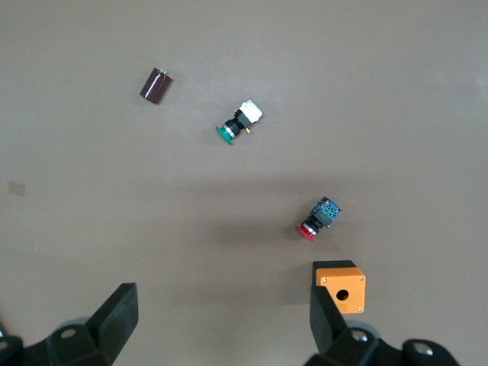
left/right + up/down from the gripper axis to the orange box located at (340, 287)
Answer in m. right by 0.177 m / down by 0.157 m
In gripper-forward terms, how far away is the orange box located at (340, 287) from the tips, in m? about 0.325 m
